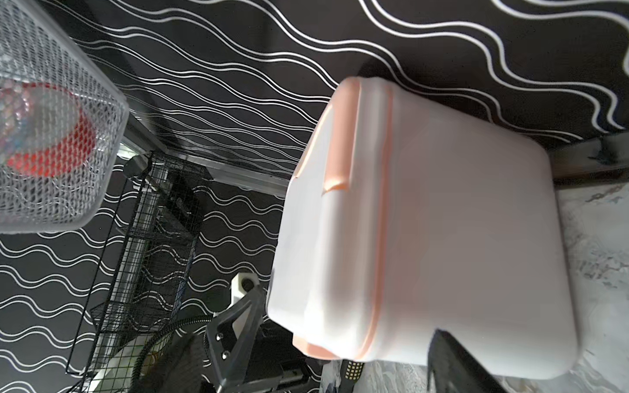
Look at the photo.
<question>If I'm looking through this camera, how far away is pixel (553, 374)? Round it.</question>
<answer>6 in</answer>
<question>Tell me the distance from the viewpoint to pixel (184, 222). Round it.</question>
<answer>21 in</answer>
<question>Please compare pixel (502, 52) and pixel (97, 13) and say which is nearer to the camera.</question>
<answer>pixel (502, 52)</answer>
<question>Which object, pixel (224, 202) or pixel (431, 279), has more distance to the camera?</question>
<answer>pixel (224, 202)</answer>
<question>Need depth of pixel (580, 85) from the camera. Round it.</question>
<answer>6 in</answer>
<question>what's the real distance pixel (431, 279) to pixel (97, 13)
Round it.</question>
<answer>11 in</answer>
